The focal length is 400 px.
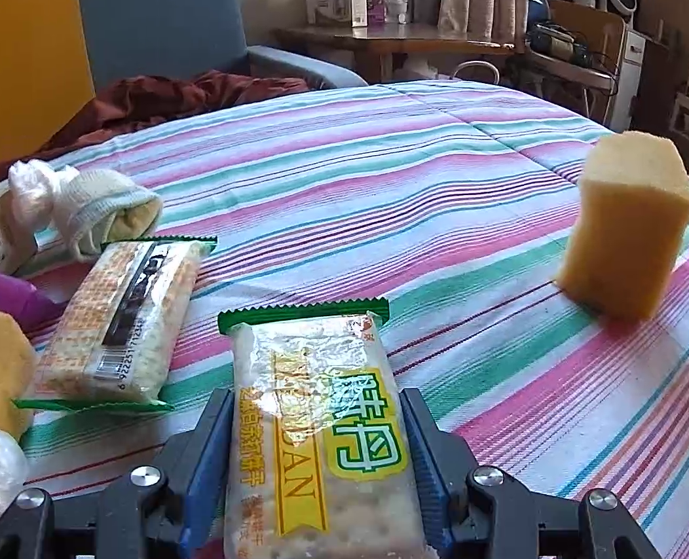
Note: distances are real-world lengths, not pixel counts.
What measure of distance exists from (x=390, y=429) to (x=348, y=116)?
1.133ft

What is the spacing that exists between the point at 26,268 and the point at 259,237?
155 mm

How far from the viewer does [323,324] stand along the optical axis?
0.433ft

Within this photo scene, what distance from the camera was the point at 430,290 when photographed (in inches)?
6.90

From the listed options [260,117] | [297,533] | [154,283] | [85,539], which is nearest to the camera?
[85,539]

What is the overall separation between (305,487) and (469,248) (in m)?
0.152

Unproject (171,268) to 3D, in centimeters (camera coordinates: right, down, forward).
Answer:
(-7.1, -0.5, 15.7)

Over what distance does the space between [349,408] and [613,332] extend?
13.2cm

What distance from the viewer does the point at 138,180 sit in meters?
0.279

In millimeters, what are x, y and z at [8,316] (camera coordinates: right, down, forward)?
(-134, 14, 120)

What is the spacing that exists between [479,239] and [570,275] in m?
0.056

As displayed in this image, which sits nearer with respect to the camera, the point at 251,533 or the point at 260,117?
the point at 251,533

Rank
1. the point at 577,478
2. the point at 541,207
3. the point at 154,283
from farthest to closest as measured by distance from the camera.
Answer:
the point at 541,207, the point at 154,283, the point at 577,478

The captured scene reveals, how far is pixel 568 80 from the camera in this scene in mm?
1241

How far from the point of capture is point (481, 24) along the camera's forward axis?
123.3 centimetres

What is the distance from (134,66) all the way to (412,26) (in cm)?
89.7

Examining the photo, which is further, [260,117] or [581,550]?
[260,117]

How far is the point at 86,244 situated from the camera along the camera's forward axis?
0.173m

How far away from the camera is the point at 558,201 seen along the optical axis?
25.1cm

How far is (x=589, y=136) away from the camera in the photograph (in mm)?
389

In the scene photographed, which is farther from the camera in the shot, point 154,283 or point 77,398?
point 154,283

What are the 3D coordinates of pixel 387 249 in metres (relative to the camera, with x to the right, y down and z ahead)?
(0.022, -0.015, 0.201)

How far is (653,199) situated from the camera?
0.376 ft
